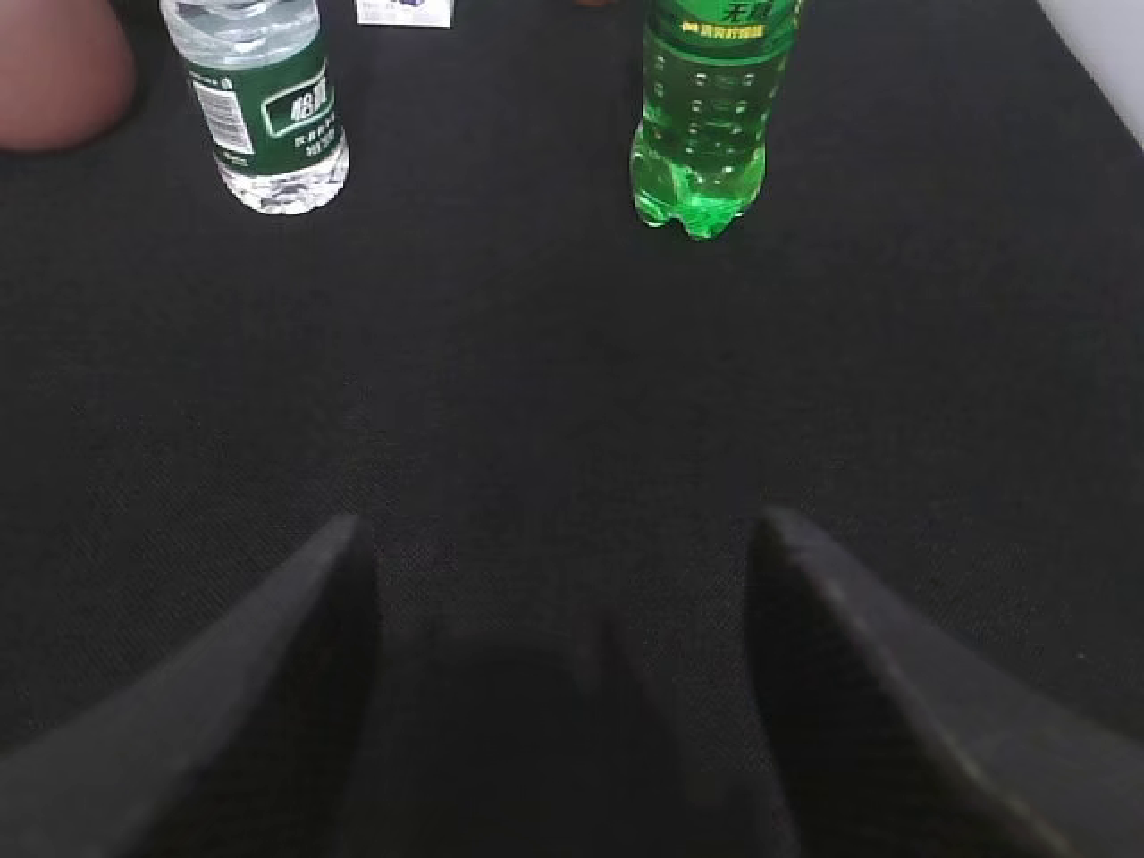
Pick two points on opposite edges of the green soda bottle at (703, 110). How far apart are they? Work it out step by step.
Physical size ≈ 5.0 cm
Opposite edges: (642, 98), (766, 123)
Size in pixels = √((766 − 642)² + (123 − 98)²) = 126 px
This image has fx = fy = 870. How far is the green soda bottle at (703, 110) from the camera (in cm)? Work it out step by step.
Depth = focal length × physical size / size in pixels = 870 × 5.0 / 126 = 34.5 cm
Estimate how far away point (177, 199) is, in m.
0.39
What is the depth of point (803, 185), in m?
0.41
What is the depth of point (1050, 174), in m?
0.42
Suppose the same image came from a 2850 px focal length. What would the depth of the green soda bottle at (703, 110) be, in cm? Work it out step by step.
Depth = focal length × physical size / size in pixels = 2850 × 5.0 / 126 = 113.1 cm
